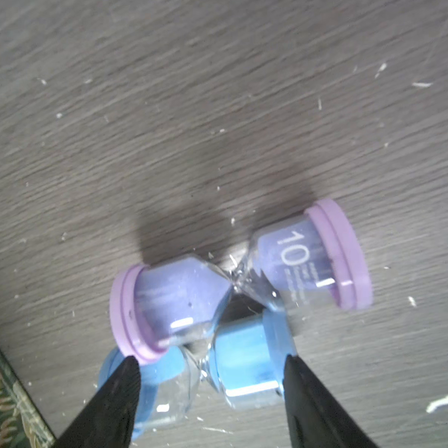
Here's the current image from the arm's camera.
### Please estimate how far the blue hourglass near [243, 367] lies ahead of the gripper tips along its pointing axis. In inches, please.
0.6in

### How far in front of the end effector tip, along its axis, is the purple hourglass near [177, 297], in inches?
1.0in

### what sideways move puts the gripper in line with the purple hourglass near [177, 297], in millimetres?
21mm to the left

